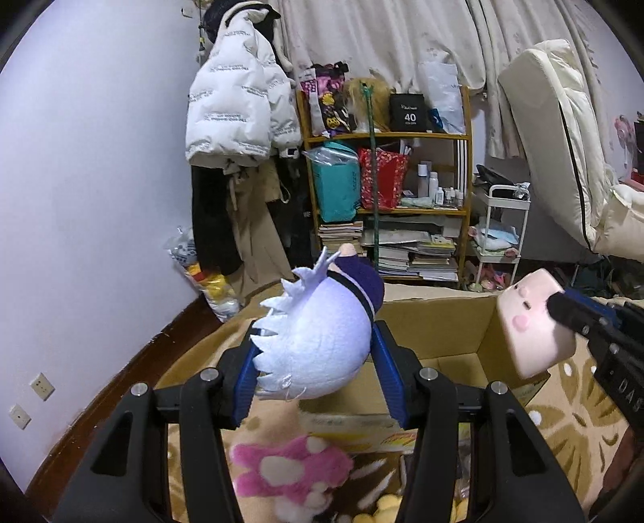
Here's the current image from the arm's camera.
- Do you think the spot at column 331, row 441 or the spot at column 220, row 72 is closer to the camera? Tell me briefly.
- Going with the spot at column 331, row 441.
- Do you think the spot at column 172, row 237 or the spot at column 294, row 378 is closer to the camera? Tell me briefly.
- Going with the spot at column 294, row 378.
- Do you think the spot at column 459, row 400 or the spot at column 508, row 270 is closer to the camera? Tell me briefly.
- Going with the spot at column 459, row 400.
- How far into the scene is the spot at column 228, row 134, counting from the camera? Tell me briefly.
- It's about 62.4 cm away.
- What's the 3D distance the spot at column 459, row 400 to the spot at column 172, row 237? Tell me briefly.
- Around 119.5 cm.
- Tell me how far it is between the spot at column 508, row 270 and the spot at column 294, row 378. Tell me briefly.
- Somewhere around 150.8 cm.
